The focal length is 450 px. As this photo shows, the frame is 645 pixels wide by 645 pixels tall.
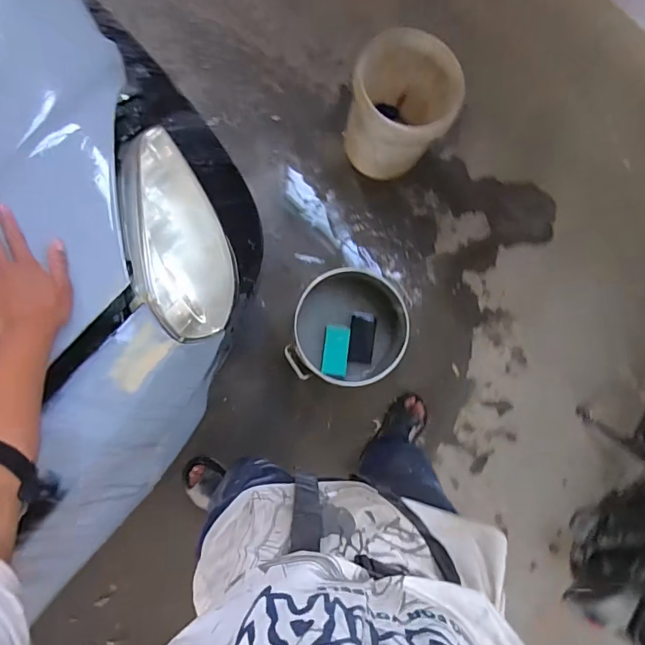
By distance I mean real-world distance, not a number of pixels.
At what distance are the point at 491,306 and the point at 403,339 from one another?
540mm

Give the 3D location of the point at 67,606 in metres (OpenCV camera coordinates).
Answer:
(-0.717, 0.798, 1.258)

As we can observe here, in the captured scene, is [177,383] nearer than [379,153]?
Yes

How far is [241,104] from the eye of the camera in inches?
60.36

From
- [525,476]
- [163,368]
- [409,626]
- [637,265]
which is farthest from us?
[637,265]

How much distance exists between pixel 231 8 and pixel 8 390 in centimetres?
155.2

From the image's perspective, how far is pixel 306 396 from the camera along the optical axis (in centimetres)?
146.0

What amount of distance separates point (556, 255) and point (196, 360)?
1378mm

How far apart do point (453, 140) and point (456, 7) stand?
688mm

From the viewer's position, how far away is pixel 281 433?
1.452 m

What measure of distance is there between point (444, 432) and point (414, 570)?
1.107 m

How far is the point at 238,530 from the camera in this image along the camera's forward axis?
53.2 centimetres

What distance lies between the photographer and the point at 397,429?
1.431 m

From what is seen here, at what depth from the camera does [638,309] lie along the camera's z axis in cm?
163.9

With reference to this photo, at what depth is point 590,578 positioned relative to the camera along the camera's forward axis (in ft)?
4.121

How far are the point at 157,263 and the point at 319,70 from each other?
1212 millimetres

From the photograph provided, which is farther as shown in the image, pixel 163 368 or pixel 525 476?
pixel 525 476

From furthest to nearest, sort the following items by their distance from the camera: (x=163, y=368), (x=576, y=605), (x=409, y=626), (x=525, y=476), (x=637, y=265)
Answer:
(x=637, y=265)
(x=525, y=476)
(x=576, y=605)
(x=163, y=368)
(x=409, y=626)

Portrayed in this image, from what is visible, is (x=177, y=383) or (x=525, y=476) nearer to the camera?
(x=177, y=383)

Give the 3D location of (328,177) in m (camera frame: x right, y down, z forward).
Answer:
(0.021, -0.515, 1.587)

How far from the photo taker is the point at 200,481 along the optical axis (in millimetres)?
1334

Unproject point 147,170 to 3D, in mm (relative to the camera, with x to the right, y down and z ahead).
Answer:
(-319, -277, 816)

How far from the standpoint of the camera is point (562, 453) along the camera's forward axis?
1.506m
